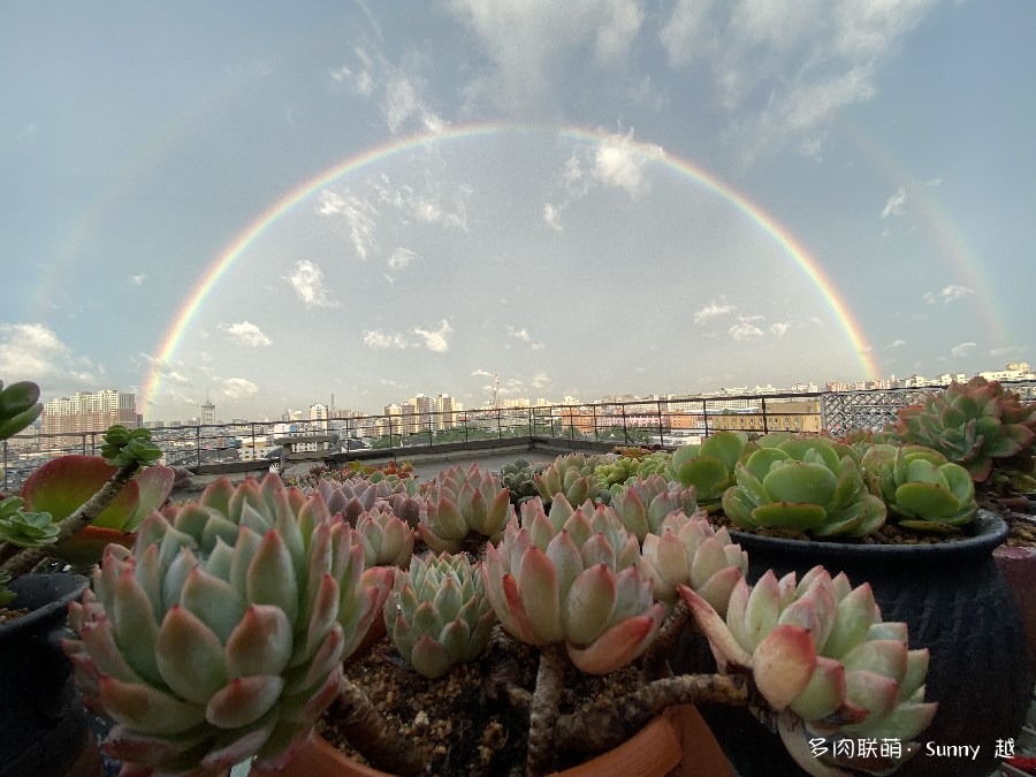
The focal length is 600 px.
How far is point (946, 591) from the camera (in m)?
0.36
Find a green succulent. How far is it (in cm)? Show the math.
Pixel: (802, 489)
Edges: (736, 479), (884, 503)
Size in the image = √((884 − 736)² + (503 − 479)²) = 150 px
Real size ≈ 10.1 cm
Depth = focal length × real size / size in the image = 600 × 10.1 / 150 = 40.4 cm
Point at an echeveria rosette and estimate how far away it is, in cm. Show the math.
Pixel: (572, 585)
Edges: (508, 527), (646, 647)
Size in the image = √((646 − 508)² + (647 − 527)²) = 183 px
Real size ≈ 7.3 cm
Depth = focal length × real size / size in the image = 600 × 7.3 / 183 = 23.9 cm
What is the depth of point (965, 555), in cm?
36.3
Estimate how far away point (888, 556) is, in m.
0.36
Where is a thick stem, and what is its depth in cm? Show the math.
Pixel: (646, 709)
Edges: (558, 737), (747, 677)
Size in the image = √((747 − 558)² + (737 − 677)²) = 198 px
Real size ≈ 7.9 cm
Depth = focal length × real size / size in the image = 600 × 7.9 / 198 = 23.9 cm
